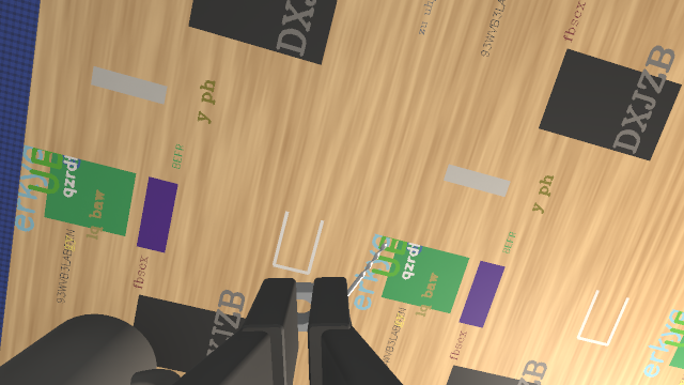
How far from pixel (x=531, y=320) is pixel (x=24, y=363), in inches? Approximately 11.4 in.
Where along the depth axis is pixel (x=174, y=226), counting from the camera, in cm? Approximately 20.0 cm.
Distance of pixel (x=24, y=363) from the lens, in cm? Approximately 16.3 cm.
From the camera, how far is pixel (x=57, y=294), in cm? Approximately 20.4 cm.
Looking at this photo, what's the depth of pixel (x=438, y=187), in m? Approximately 0.202 m.
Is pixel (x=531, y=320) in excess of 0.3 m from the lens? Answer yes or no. No.
